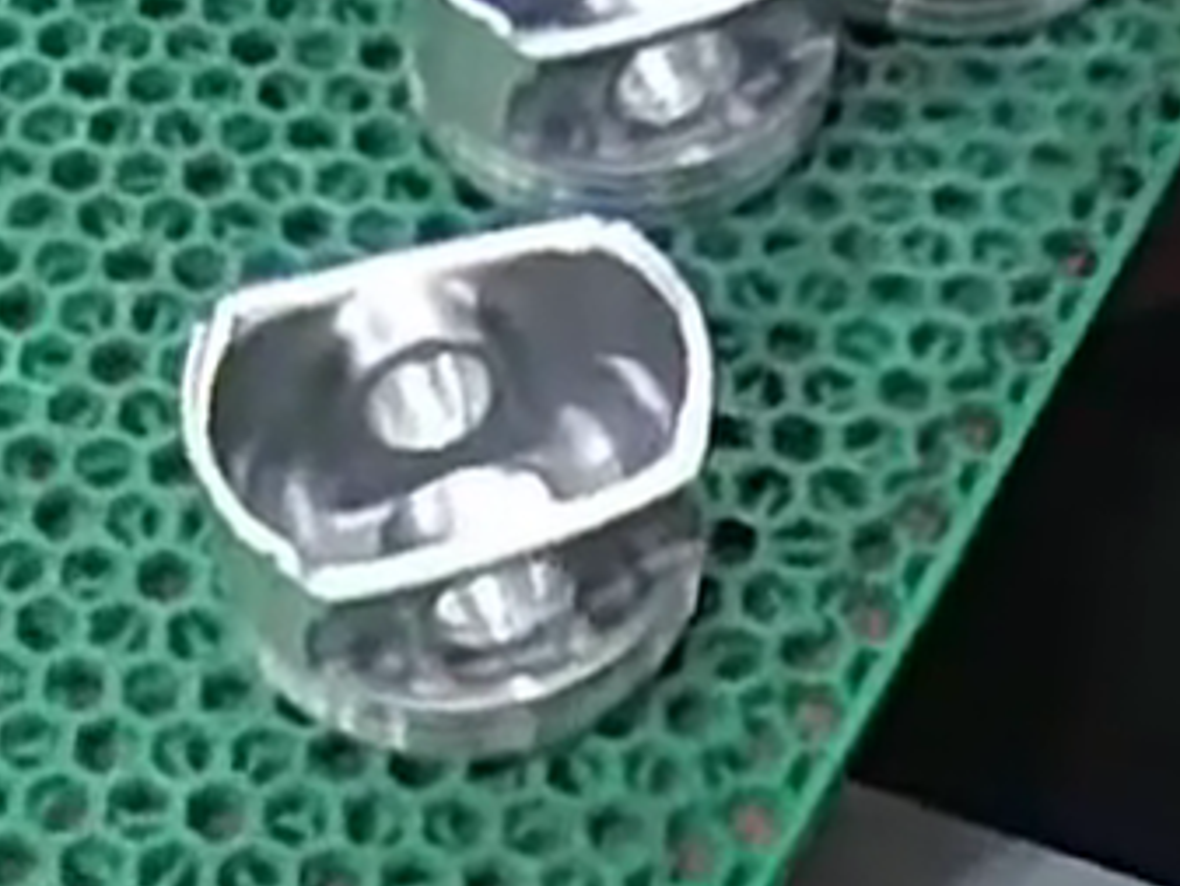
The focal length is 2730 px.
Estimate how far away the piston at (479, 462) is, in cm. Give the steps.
Edges: (454, 238), (454, 765)
True span ≈ 8.0 cm
Span in the image = 765 - 238 = 527 px
Distance from the camera = focal length · true span / span in the image = 2730 · 8.0 / 527 = 41.4 cm
